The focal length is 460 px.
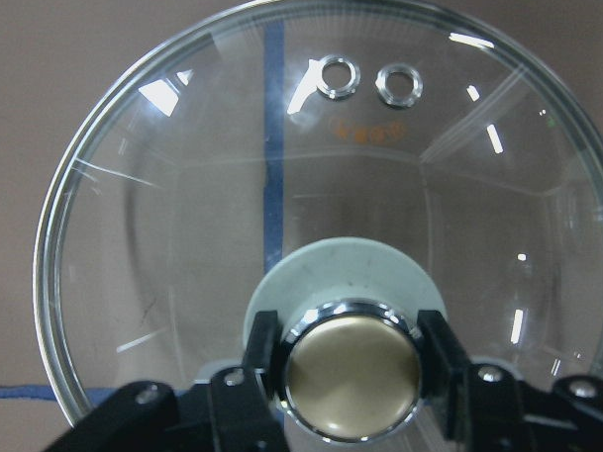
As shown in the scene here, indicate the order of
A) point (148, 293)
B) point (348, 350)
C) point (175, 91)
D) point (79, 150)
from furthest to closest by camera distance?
point (148, 293), point (175, 91), point (79, 150), point (348, 350)

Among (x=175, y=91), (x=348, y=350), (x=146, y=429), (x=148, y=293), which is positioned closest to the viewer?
(x=146, y=429)

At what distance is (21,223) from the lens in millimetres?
260

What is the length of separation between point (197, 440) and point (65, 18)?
0.754ft

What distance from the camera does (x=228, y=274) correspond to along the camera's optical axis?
0.263 metres

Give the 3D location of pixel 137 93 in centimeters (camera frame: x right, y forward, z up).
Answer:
(-6.3, 17.9, 5.1)

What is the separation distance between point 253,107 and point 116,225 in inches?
3.95

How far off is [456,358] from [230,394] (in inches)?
2.26

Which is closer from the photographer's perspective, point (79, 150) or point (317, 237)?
point (79, 150)

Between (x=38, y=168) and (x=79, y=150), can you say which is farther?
(x=38, y=168)

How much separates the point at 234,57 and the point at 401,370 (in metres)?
0.179

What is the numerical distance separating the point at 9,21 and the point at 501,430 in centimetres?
28.3

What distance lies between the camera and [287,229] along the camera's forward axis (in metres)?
0.256

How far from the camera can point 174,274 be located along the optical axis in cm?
26.3

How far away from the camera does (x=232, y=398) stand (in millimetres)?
103

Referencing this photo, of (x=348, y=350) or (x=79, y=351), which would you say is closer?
(x=348, y=350)

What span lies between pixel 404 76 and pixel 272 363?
6.79 inches

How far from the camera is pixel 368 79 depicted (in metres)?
0.237

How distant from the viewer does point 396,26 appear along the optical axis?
22.5 cm

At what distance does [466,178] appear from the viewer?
0.244 metres

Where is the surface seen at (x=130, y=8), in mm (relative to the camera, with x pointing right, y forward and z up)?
(-88, 240, 112)

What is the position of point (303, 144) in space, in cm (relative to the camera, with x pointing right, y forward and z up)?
(0.1, 24.8, 4.4)

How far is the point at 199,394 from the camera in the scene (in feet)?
0.359
